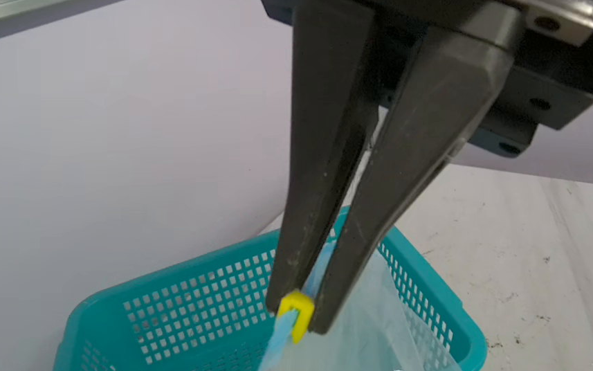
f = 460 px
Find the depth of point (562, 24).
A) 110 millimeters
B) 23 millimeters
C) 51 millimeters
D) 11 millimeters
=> A
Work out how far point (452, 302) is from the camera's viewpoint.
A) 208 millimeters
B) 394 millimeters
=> B
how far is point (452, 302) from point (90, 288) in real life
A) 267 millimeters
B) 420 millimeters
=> B
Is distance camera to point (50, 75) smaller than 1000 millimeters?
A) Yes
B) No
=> A
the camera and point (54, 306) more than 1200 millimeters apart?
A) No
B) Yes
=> A
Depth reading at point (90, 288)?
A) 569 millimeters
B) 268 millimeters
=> A
